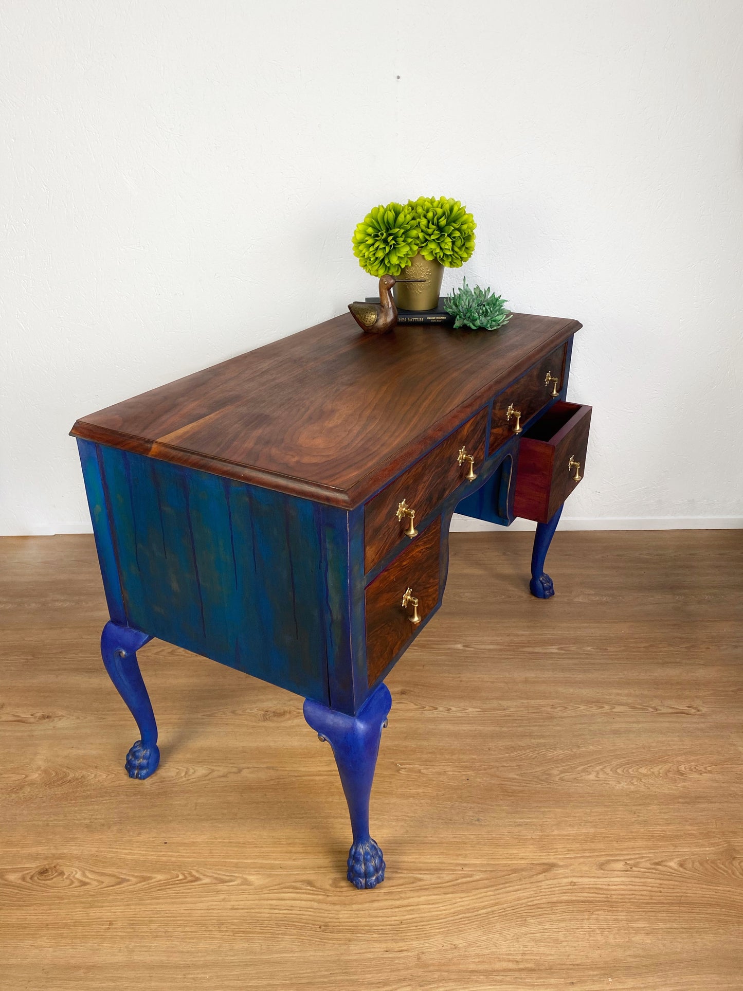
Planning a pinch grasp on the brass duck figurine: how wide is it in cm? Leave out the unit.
12
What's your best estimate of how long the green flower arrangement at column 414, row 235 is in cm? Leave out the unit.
29
